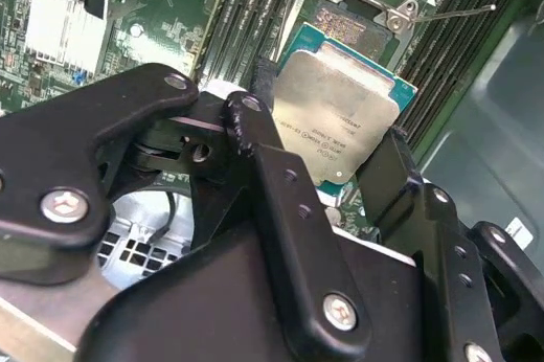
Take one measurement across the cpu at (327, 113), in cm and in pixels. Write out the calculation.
Real size ≈ 4.2 cm
Edges: (276, 82), (377, 144)
Size in pixels = sqrt((377 - 276)^2 + (144 - 82)^2) = 119 px
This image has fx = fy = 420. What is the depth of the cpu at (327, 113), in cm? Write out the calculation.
Depth = focal length * real size / size in pixels = 420 * 4.2 / 119 = 14.8 cm
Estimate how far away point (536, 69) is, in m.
0.23
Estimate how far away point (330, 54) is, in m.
0.13
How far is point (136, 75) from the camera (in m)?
0.10
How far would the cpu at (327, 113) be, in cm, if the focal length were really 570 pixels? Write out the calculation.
Depth = focal length * real size / size in pixels = 570 * 4.2 / 119 = 20.1 cm
